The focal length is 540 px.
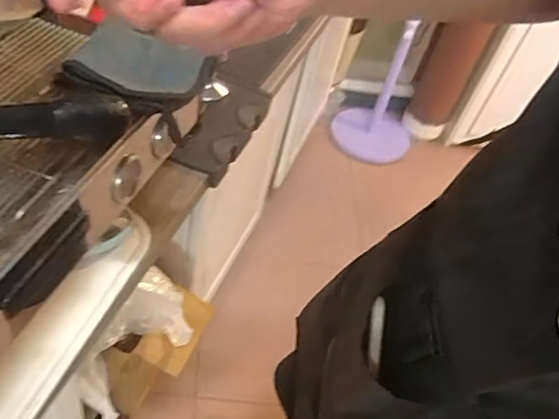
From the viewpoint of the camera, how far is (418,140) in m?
2.223

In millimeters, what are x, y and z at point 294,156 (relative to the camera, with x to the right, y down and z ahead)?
(42, -166, 1854)

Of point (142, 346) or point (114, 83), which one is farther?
point (142, 346)

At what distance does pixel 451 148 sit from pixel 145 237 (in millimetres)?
1786

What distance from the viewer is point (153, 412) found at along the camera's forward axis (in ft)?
4.004

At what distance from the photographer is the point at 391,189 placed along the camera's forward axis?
1940mm

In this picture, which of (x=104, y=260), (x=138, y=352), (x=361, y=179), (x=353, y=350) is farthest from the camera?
(x=361, y=179)

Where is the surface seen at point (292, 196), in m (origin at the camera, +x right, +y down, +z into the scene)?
(0.035, -0.033, 1.801)

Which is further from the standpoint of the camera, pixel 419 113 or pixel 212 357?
pixel 419 113

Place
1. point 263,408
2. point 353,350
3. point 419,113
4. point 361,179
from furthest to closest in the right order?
point 419,113, point 361,179, point 263,408, point 353,350

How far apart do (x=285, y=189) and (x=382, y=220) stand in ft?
1.093

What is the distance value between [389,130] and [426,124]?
5.73 inches

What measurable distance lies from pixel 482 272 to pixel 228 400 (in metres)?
1.105

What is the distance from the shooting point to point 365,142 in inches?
87.72

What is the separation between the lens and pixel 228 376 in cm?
132.3

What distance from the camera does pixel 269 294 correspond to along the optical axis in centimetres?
152.0

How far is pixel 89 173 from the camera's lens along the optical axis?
42.2 centimetres

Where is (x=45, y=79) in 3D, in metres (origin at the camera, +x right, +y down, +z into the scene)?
(-0.218, -0.119, 0.498)

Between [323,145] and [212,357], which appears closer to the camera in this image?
[212,357]

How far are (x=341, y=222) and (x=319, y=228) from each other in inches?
3.26

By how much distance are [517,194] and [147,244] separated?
36.8 cm

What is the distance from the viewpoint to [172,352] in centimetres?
91.8

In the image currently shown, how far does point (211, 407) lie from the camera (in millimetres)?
1273
